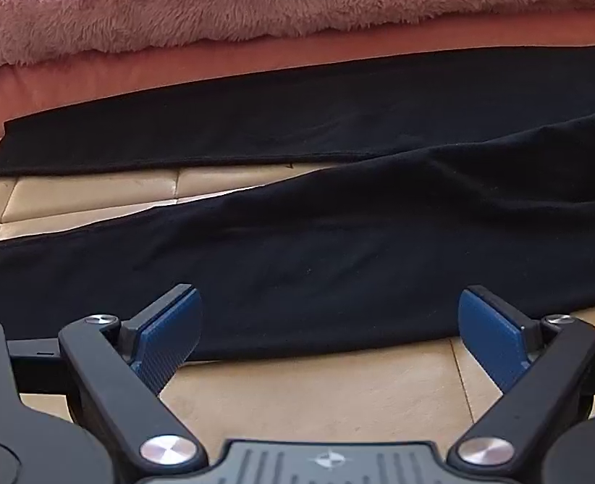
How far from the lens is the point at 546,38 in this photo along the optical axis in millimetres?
596

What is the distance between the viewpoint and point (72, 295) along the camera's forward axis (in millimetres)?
415

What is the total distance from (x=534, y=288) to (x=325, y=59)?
1.233 ft

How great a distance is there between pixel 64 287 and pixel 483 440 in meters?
0.419

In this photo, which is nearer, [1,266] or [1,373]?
[1,373]

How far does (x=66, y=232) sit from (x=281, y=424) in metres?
0.273

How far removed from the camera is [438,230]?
41.5 centimetres

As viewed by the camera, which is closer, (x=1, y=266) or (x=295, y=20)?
(x=1, y=266)

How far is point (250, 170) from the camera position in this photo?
1.628 feet

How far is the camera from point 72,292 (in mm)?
418

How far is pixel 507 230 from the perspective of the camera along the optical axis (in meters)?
0.404

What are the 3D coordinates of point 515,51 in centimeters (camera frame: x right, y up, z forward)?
(26.1, 22.2, 57.6)

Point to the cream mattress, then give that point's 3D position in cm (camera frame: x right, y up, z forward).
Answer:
(327, 392), at (1.9, -9.8, 33.9)

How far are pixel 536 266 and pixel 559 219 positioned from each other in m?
0.056

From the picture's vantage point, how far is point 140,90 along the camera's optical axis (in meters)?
0.610

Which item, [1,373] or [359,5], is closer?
[1,373]

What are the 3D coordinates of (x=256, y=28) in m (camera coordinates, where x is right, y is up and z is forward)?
(-0.051, 0.255, 0.610)

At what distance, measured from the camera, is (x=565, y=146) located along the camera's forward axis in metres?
0.428
